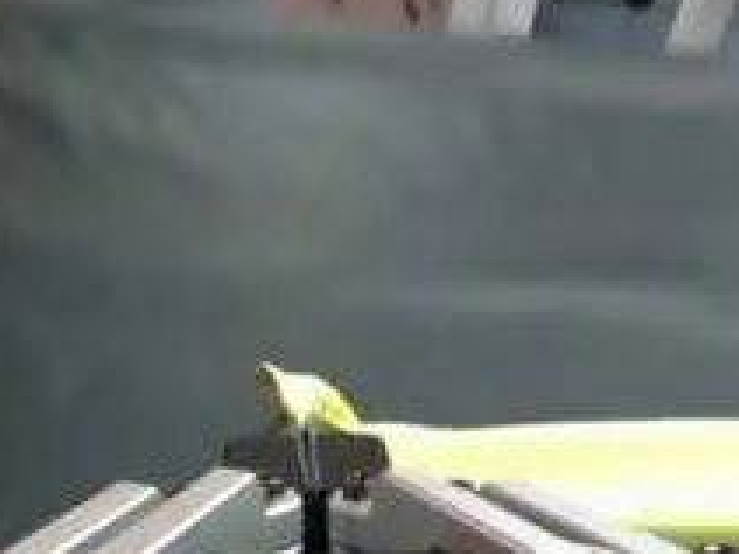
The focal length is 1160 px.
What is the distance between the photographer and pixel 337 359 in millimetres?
406

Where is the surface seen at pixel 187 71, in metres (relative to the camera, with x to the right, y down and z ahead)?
(-0.086, -0.096, 0.530)

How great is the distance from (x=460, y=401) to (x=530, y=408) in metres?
0.025

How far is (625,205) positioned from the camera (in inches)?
20.24

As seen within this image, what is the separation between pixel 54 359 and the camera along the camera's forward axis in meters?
0.379

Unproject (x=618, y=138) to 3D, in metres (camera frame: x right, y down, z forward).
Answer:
(0.116, -0.066, 0.555)

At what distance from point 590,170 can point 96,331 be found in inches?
9.73

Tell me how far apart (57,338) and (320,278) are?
0.103m

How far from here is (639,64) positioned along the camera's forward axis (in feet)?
2.031

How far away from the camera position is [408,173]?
1.644 ft

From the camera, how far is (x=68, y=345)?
386mm

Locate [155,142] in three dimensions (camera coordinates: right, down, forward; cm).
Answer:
(-9.2, -5.8, 48.4)

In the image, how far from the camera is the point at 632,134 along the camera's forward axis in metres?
0.560

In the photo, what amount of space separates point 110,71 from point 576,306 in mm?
233

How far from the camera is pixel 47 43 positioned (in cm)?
52.6

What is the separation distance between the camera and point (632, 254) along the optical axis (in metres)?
0.488
